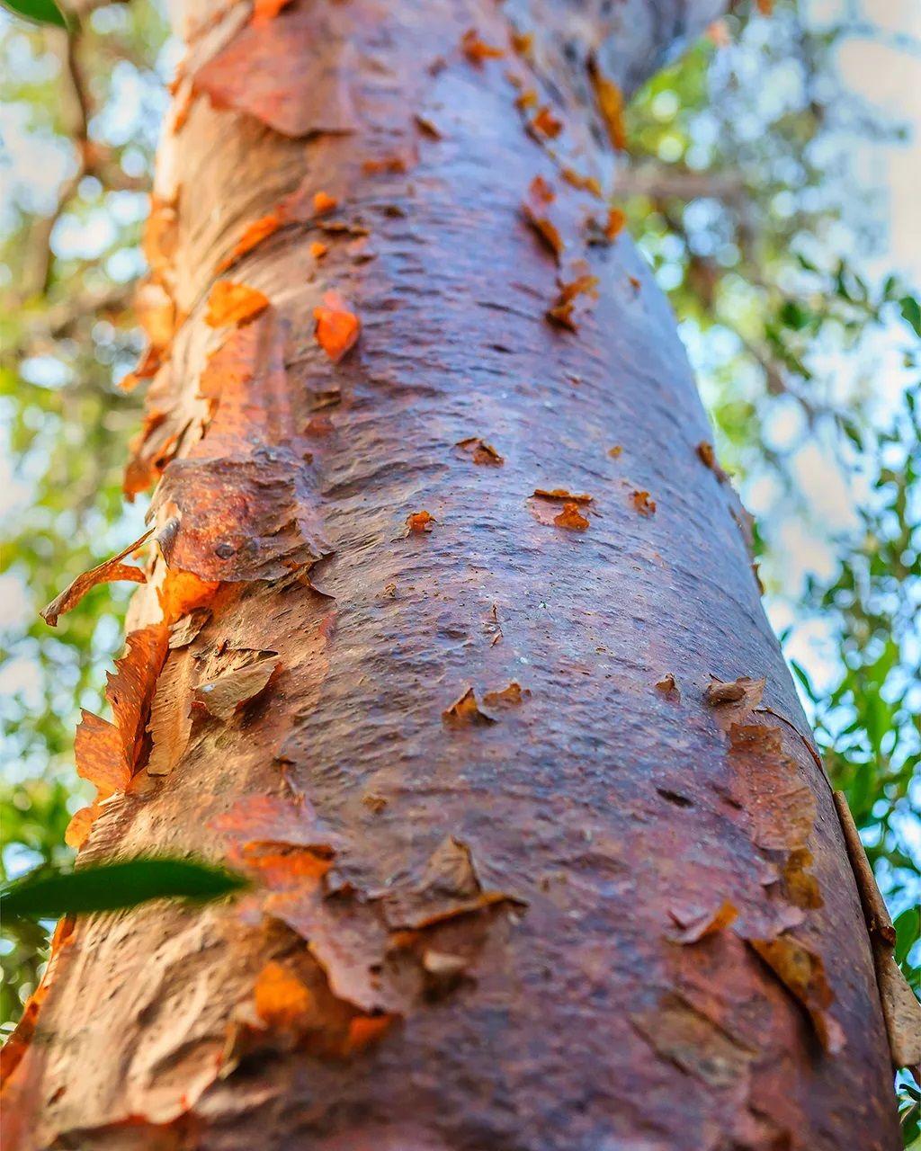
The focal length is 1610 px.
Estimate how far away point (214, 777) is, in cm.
63.7
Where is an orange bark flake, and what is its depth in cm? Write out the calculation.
Pixel: (127, 710)
Opposite edges: (94, 784), (159, 623)
Size in the image = sqrt((159 - 94)^2 + (784 - 623)^2) = 174 px
Physical size: about 7.5 cm
Depth = focal length * physical size / size in the image = 1610 * 7.5 / 174 = 69.4 cm
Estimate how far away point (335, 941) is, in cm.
54.9
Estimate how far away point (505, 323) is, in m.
0.857
